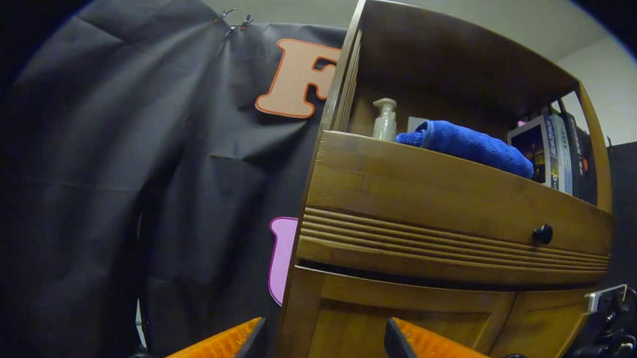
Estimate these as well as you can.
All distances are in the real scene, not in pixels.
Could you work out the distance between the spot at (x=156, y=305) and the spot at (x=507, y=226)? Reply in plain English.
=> A string stretched from the spot at (x=156, y=305) to the spot at (x=507, y=226) would measure 72.2cm.
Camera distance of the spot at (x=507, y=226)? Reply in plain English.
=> The depth of the spot at (x=507, y=226) is 18.5cm.
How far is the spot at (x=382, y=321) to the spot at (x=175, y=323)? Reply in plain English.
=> Straight-line distance, the spot at (x=382, y=321) to the spot at (x=175, y=323): 57.5cm.
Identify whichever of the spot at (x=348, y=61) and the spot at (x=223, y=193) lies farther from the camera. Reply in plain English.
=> As for the spot at (x=348, y=61) and the spot at (x=223, y=193), the farther away is the spot at (x=223, y=193).
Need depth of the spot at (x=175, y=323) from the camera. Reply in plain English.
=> The depth at the spot at (x=175, y=323) is 44.0cm.
